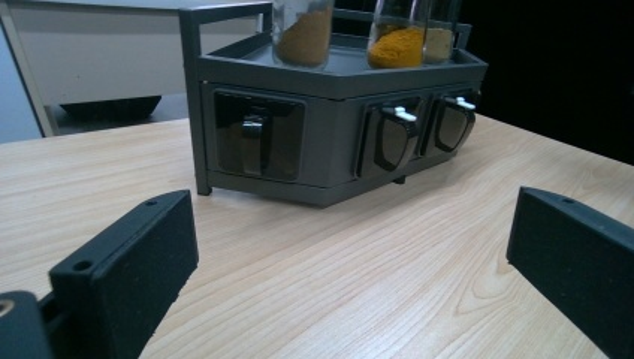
- What distance separates the rack at (329, 141) from the camera?
Options: 73.3 cm | 50.1 cm | 34.2 cm | 107.3 cm
- 34.2 cm
- distance camera point (480, 135)
Options: 143.8 cm | 69.5 cm | 297.5 cm
- 69.5 cm
- how far away is point (60, 220) from the camera in this shot
Options: 3.2 cm | 15.2 cm | 32.9 cm | 7.0 cm
- 32.9 cm
- does point (144, 153) exceed 70 cm in distance from the camera
Options: No | Yes
- No
- From where this photo was taken, how far away is point (94, 144)?
Options: 102.9 cm | 48.3 cm
- 48.3 cm
- Could you estimate how far point (38, 38) is from the camera?
Options: 57.8 cm | 272.2 cm | 26.7 cm | 125.5 cm
- 125.5 cm
- In the actual world, point (241, 142) is how far from point (60, 220)?
Options: 19.9 cm | 14.1 cm | 28.2 cm
- 19.9 cm
- Depth reading at point (241, 142)?
Options: 11.8 cm | 20.3 cm | 6.9 cm | 34.8 cm
- 34.8 cm
